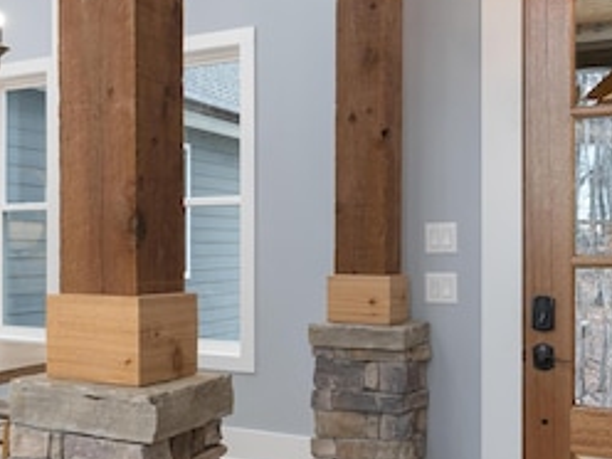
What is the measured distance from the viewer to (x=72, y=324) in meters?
1.75

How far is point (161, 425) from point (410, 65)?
2247 mm

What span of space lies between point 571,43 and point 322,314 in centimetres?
196

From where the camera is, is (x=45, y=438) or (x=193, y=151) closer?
(x=45, y=438)

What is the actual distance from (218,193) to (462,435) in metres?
2.36

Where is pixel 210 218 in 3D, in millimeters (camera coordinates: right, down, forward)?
(-574, -66, 5362)

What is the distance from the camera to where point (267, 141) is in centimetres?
491

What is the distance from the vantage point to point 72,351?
176cm

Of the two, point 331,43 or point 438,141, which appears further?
point 331,43

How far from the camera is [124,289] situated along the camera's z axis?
1.72m

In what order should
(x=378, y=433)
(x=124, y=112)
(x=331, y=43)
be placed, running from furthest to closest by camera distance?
1. (x=331, y=43)
2. (x=378, y=433)
3. (x=124, y=112)

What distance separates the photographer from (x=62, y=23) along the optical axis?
5.78 ft

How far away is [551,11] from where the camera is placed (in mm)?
3414

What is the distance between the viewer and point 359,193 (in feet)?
11.1

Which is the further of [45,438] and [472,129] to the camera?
[472,129]

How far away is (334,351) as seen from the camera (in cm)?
334

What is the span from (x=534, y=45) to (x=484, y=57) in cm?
16

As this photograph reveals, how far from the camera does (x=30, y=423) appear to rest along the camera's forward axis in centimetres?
174

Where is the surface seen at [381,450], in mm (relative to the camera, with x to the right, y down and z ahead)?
(252, 783, 3281)

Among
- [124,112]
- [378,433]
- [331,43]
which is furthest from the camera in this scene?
[331,43]

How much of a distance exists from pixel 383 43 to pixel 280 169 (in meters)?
1.64

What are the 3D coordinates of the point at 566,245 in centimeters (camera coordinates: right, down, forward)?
(88, 6, 338)

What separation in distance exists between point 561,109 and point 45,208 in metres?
3.34
